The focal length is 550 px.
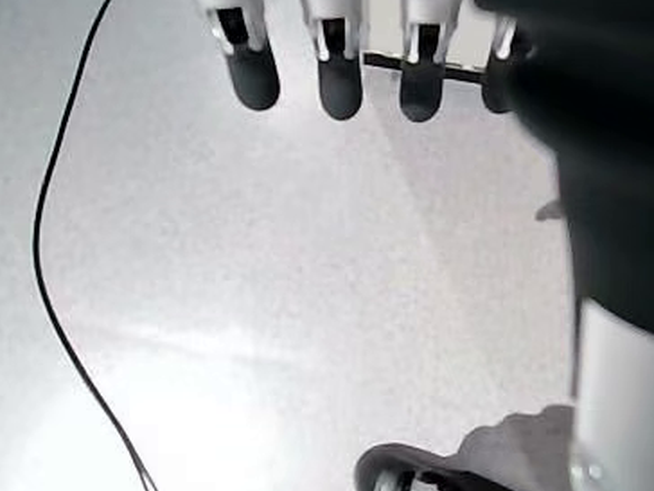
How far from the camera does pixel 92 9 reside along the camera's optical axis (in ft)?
2.481

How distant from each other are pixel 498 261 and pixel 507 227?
0.042m

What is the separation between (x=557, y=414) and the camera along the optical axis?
1.696 feet

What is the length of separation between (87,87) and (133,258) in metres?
0.233

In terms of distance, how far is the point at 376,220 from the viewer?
0.613 meters

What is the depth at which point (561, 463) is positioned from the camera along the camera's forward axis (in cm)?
50.0

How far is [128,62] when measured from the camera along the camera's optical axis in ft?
2.374

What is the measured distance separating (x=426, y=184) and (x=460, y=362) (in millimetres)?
206

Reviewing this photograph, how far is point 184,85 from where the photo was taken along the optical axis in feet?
2.310

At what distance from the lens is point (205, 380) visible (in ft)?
1.857

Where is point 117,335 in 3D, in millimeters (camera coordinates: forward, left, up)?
(594, 217, -96)

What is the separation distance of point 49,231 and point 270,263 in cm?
24.9

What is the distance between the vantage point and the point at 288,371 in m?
0.560

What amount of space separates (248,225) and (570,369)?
1.239 ft

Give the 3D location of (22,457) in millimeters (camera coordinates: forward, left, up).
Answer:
(557, 296, -210)

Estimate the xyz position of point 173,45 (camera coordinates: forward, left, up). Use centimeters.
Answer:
(72.7, 18.4, 24.1)

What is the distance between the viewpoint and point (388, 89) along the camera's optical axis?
67.1cm

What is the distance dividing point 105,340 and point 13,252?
150 mm
